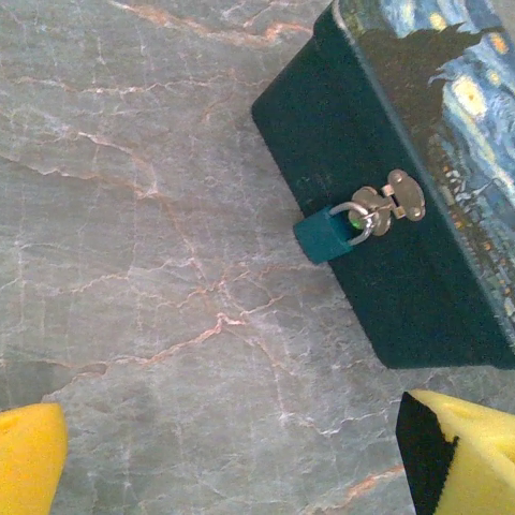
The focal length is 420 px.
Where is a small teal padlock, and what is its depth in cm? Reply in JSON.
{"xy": [324, 235], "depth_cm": 20.8}
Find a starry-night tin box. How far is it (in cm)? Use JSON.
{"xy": [415, 86], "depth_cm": 17.8}
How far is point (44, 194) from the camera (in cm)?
17.2
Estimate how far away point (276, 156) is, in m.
0.228
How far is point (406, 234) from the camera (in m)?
0.182
